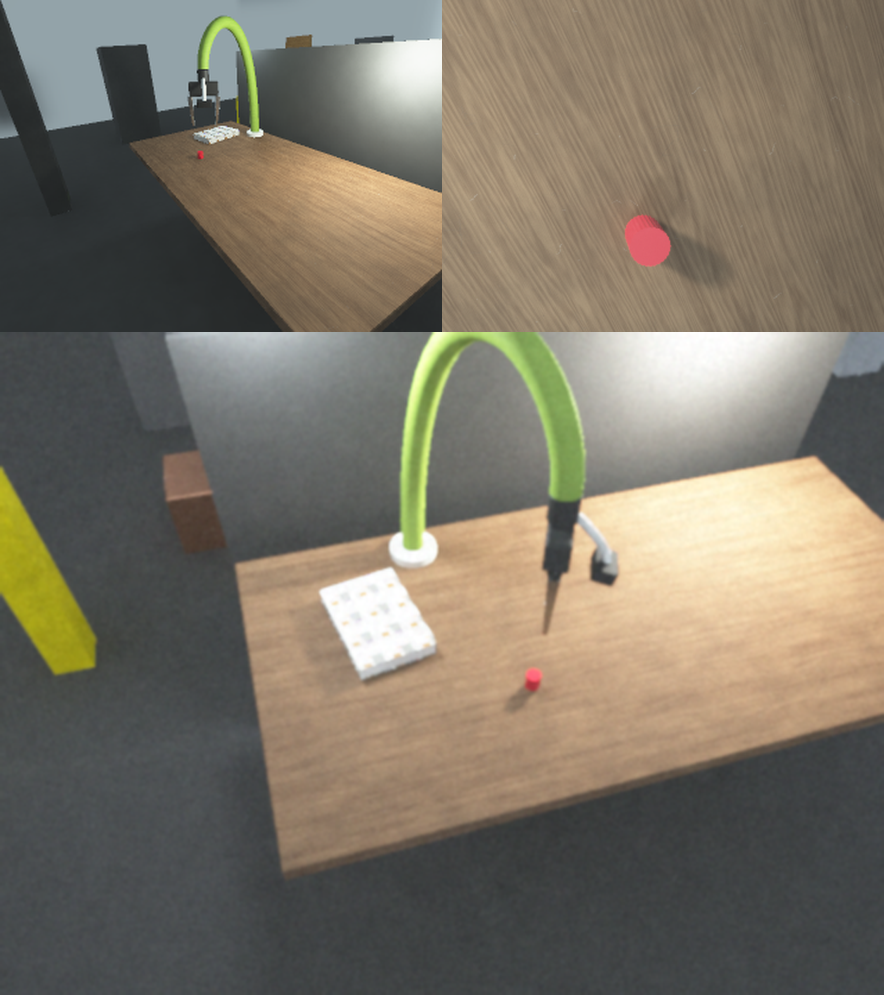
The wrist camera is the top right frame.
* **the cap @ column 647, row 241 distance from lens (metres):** 0.216
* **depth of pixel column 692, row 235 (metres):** 0.252
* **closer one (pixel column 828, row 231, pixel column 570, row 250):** pixel column 570, row 250
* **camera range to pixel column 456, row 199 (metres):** 0.216
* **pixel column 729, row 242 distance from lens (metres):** 0.259
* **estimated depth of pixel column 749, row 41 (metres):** 0.245
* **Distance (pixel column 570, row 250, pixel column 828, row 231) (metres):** 0.182
